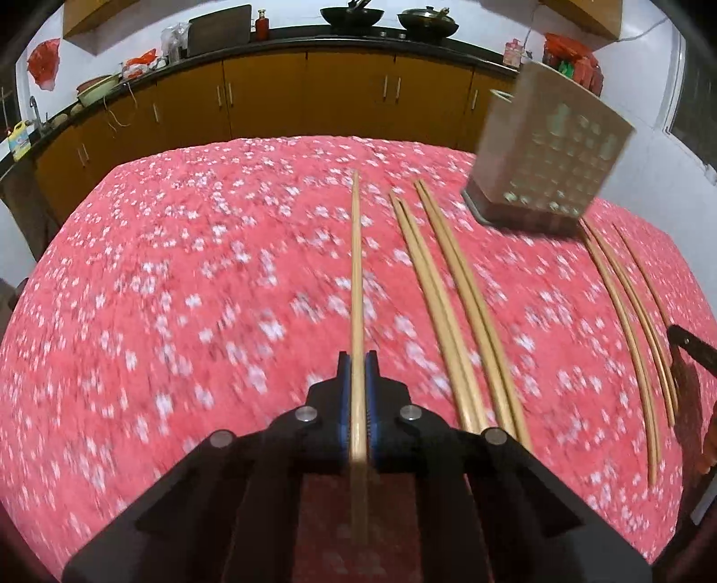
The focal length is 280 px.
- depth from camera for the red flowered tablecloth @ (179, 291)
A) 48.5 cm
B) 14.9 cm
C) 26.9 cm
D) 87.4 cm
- B
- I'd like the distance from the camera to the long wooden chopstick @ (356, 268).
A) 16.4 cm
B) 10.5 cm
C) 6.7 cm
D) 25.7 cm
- A
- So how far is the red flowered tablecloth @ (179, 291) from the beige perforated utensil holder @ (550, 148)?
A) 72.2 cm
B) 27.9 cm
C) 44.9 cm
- B
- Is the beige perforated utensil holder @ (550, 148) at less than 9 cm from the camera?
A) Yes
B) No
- B
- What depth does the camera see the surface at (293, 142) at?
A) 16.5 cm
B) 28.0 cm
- B
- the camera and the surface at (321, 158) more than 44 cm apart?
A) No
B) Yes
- A
